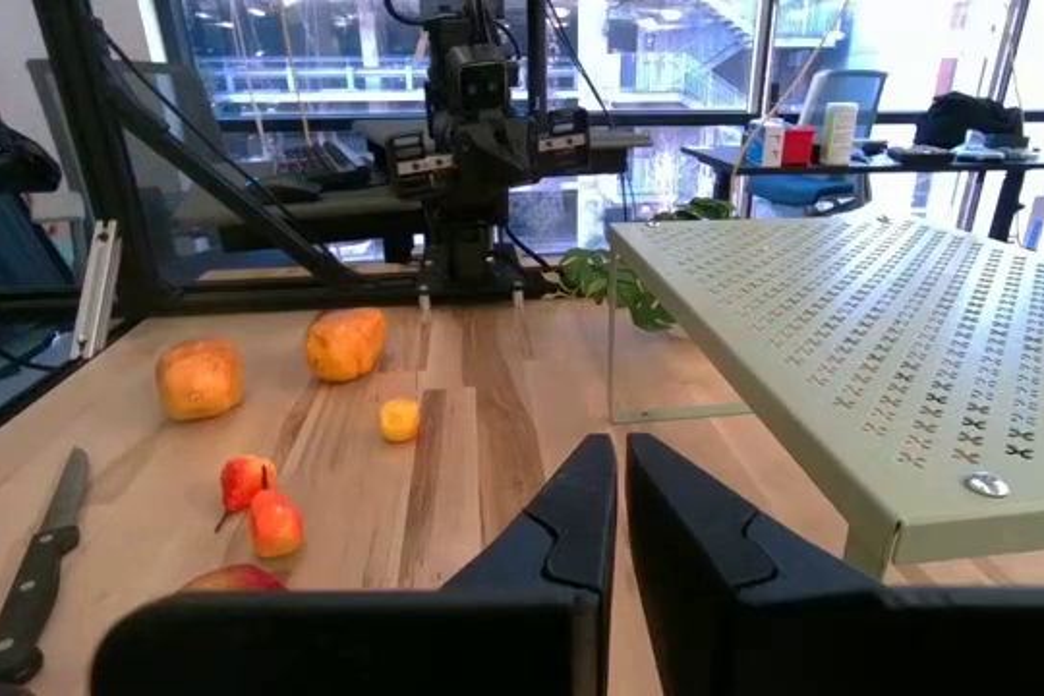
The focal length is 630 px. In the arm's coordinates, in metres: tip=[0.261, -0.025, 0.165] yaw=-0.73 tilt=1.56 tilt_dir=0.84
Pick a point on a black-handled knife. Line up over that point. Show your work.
Black-handled knife: pixel (10, 660)
Spot straight below the gripper: below the image
Offset right in the image ≈ -0.256 m
Offset up in the image ≈ 0.106 m
Image right, in the arm's axes = (cos(yaw), sin(yaw)) = (cos(-0.73), sin(-0.73)) = (0.745, -0.667)
Image up, in the arm's axes = (-sin(yaw), cos(yaw)) = (0.667, 0.745)
Move = offset right × image right + offset up × image up = -0.256 × (0.745, -0.667) + 0.106 × (0.667, 0.745) = (-0.120, 0.250) m
Goal = tip + move = (0.261, -0.025) + (-0.120, 0.250) = (0.141, 0.225) m
Distance to move = √((-0.120)² + 0.250²) = 0.277 m
Already lined up (within 0.02 m)? 0.277 ≥ 0.02, so no
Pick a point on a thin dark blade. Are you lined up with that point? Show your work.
Thin dark blade: pixel (66, 499)
Spot straight below the gripper: below the image
Offset right in the image ≈ -0.326 m
Offset up in the image ≈ 0.228 m
Image right, in the arm's axes = (cos(yaw), sin(yaw)) = (cos(-0.73), sin(-0.73)) = (0.745, -0.667)
Image up, in the arm's axes = (-sin(yaw), cos(yaw)) = (0.667, 0.745)
Move = offset right × image right + offset up × image up = -0.326 × (0.745, -0.667) + 0.228 × (0.667, 0.745) = (-0.091, 0.387) m
Goal = tip + move = (0.261, -0.025) + (-0.091, 0.387) = (0.170, 0.362) m
Distance to move = √((-0.091)² + 0.387²) = 0.398 m
Lined up (within 0.02 m)? 0.398 ≥ 0.02, so no
